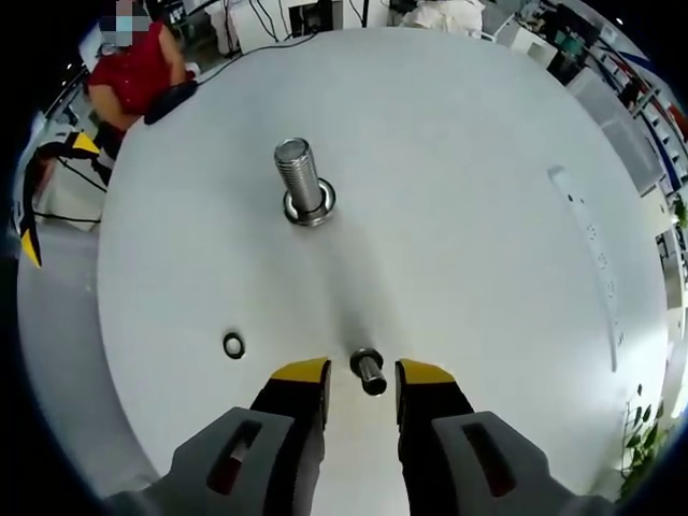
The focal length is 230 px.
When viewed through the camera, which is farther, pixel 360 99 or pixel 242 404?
pixel 360 99

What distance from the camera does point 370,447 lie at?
0.122 metres

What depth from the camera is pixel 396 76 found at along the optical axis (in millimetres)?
215

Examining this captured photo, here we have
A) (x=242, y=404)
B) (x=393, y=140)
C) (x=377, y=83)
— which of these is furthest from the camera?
(x=377, y=83)

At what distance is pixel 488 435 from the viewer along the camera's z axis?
0.041 metres

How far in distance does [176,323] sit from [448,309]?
21.2cm

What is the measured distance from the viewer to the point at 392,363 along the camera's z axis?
13.8 cm

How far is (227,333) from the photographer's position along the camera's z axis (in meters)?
0.142

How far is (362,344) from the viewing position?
0.141m

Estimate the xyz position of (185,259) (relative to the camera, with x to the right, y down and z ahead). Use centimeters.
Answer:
(-14.1, -0.3, 15.6)

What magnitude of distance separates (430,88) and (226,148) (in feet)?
0.812

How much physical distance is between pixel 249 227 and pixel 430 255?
136mm

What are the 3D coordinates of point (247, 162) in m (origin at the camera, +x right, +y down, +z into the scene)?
(-0.095, -0.091, 0.178)

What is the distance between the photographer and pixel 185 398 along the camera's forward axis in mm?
126

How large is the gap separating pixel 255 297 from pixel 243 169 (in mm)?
115

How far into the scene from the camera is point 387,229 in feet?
0.528

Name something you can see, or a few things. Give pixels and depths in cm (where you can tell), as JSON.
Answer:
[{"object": "large upright bolt", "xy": [301, 178], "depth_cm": 11.2}, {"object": "small upright bolt", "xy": [369, 371]}, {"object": "table", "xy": [463, 162], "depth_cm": 17.9}]

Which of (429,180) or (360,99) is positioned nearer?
(429,180)
